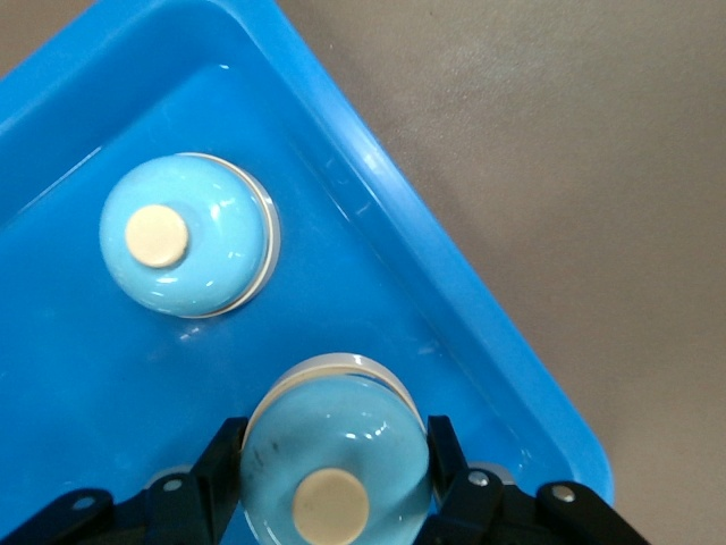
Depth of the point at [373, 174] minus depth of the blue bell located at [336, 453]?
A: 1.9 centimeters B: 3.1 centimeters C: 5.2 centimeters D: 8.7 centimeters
B

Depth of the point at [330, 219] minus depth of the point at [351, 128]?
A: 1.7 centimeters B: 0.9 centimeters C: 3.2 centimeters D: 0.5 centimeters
C

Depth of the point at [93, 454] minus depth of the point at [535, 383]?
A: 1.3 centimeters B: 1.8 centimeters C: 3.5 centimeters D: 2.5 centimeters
C

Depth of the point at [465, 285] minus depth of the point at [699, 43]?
-2.5 centimeters.

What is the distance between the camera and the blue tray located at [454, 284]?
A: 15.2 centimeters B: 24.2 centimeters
A

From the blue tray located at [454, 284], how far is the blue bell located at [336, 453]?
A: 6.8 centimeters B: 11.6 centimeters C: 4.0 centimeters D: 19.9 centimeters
A

